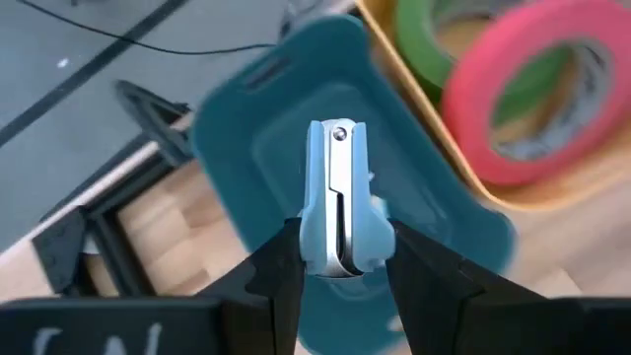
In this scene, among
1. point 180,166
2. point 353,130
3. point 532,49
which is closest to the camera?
point 353,130

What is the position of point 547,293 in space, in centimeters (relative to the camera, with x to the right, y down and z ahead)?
(17.4, 8.6, 24.0)

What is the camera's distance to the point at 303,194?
0.285m

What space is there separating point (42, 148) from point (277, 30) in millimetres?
1083

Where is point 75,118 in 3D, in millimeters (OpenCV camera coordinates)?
(-995, -254, 1294)

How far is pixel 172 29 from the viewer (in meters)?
1.262

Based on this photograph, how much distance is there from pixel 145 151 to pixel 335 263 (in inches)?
10.69

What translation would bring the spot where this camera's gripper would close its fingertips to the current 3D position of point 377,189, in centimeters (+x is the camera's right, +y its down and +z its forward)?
(3.9, -1.2, 16.0)

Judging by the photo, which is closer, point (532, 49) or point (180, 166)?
point (532, 49)

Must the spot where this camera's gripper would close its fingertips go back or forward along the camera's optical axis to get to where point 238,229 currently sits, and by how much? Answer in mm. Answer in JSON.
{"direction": "forward", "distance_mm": 97}

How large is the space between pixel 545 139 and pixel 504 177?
43 mm

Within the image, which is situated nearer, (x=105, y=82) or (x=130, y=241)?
(x=130, y=241)

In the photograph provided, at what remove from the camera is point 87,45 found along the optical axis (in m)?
1.323

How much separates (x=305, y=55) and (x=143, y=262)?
244 millimetres

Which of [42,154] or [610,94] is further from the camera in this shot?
[42,154]

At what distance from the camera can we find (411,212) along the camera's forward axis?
26.3 centimetres

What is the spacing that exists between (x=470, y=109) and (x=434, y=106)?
4.5 cm

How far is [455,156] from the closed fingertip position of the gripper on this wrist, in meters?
0.120

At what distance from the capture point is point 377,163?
27.1 centimetres

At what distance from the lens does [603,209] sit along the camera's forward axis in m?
0.239

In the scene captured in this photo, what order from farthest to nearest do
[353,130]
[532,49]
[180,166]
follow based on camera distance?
[180,166]
[532,49]
[353,130]

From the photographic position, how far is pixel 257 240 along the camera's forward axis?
0.216 metres

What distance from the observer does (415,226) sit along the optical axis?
0.856 ft

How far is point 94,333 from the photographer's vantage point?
3.5 cm

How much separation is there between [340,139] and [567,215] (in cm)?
23.3

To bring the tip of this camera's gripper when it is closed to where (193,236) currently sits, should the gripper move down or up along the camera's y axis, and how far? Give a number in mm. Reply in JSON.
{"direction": "down", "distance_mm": 33}

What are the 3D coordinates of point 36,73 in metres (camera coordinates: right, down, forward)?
(-1.203, -0.459, 1.351)
